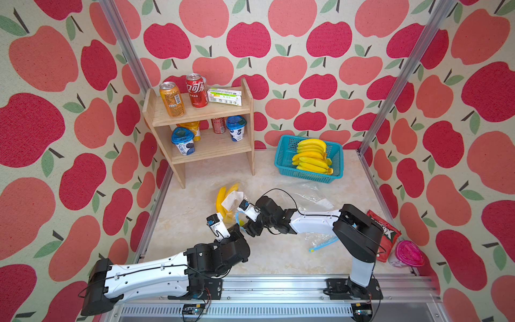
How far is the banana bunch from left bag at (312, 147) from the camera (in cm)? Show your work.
Edges: (297, 147), (326, 147)
Physical span ~ 15.9 cm
Span in pixels = 326 - 297 = 29 px
Focal length ~ 200 px
Depth = focal length * physical span / span in pixels = 200 * 15.9 / 29 = 109.7 cm
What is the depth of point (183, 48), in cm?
83.6
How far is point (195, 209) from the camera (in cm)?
97.7
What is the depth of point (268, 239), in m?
0.89
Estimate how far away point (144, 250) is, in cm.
87.0
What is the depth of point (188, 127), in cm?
90.3
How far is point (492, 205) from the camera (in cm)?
56.4
